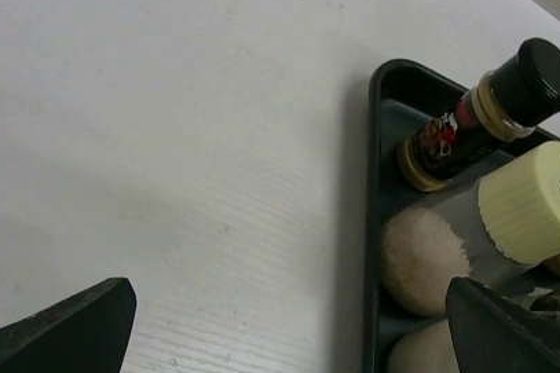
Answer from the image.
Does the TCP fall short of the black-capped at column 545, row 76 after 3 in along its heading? Yep.
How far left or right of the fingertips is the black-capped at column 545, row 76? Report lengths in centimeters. 12.1 cm right.
